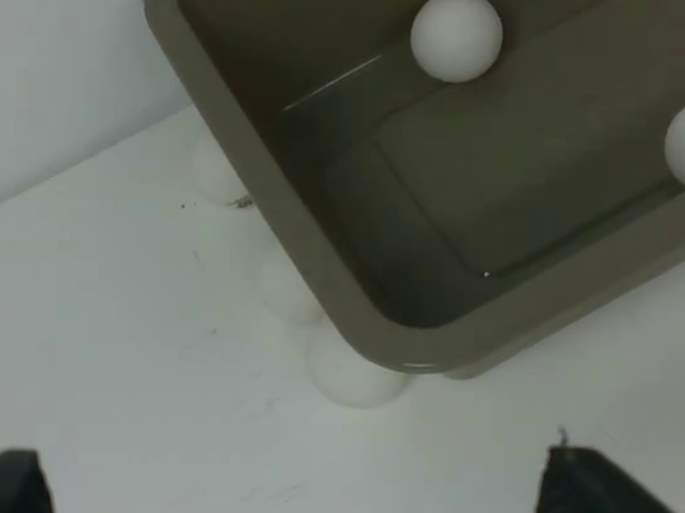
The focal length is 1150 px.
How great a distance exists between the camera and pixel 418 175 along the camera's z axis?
19.74 inches

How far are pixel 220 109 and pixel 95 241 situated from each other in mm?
126

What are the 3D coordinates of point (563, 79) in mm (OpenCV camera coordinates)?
(97, -79, 515)

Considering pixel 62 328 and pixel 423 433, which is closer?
pixel 423 433

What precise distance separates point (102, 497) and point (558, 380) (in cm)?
18.3

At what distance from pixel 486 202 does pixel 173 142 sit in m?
0.154

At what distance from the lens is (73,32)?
0.492 metres

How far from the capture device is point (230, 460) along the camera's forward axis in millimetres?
449

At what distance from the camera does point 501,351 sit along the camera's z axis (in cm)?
35.7

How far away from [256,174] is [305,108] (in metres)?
0.135

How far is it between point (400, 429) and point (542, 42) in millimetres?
197

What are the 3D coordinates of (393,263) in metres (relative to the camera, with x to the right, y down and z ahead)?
(0.021, 0.003, 0.481)

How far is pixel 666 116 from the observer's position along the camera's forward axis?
1.624 feet

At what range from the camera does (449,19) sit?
49.9cm

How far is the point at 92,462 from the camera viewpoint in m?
0.458

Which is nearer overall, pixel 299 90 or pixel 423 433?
pixel 423 433

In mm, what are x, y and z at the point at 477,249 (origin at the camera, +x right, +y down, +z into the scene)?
(55, -3, 477)

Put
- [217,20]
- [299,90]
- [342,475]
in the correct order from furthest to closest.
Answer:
[299,90], [217,20], [342,475]

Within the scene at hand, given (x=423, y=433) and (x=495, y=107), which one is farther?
(x=495, y=107)

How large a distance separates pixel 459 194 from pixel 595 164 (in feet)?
0.188

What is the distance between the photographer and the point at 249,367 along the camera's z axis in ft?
1.541

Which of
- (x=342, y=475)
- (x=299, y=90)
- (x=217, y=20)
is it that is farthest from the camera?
(x=299, y=90)

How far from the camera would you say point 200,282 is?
0.496 m
